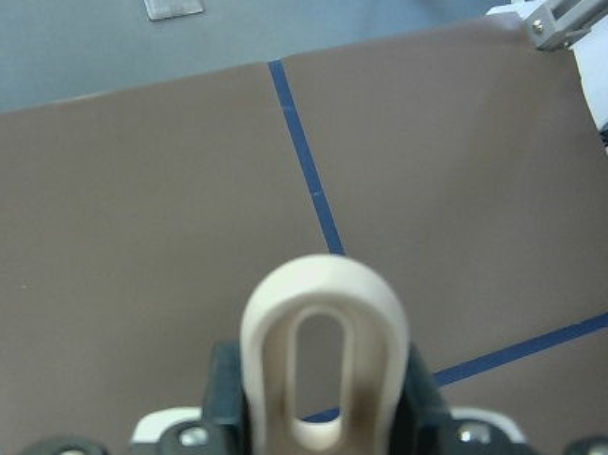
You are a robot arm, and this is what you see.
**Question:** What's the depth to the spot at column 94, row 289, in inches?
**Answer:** roughly 15.1 inches

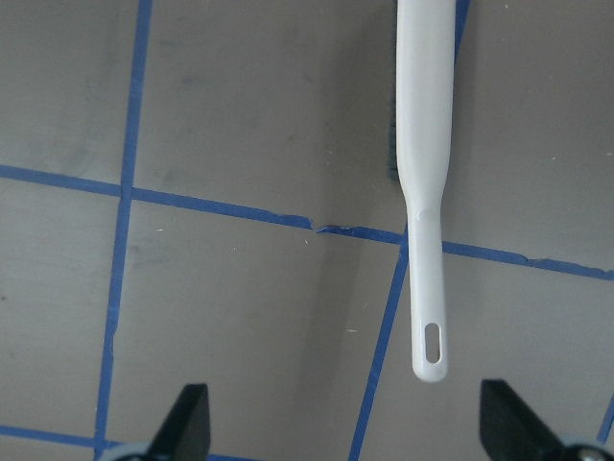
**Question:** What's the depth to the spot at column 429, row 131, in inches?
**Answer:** roughly 12.3 inches

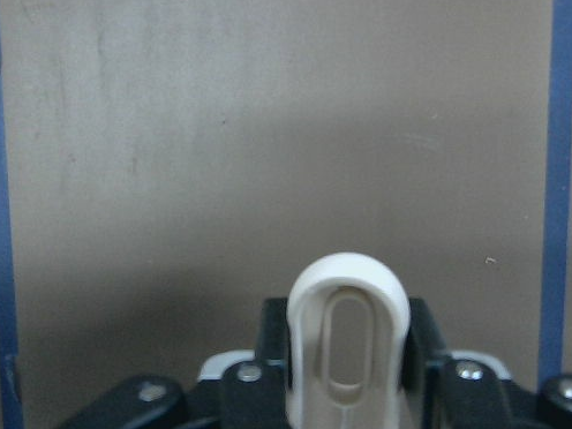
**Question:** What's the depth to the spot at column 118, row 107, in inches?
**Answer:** roughly 8.8 inches

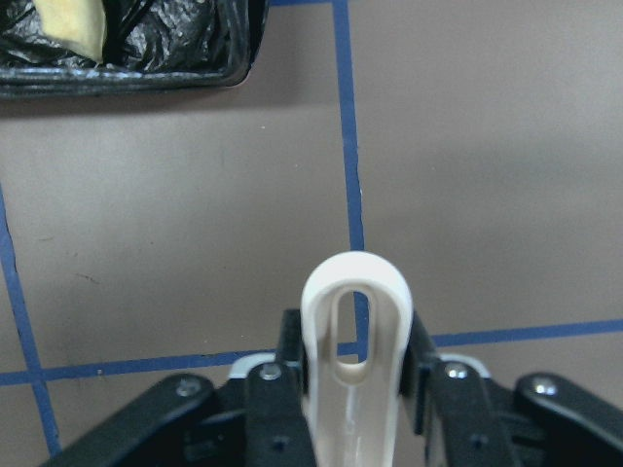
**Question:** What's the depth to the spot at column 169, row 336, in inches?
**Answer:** roughly 12.7 inches

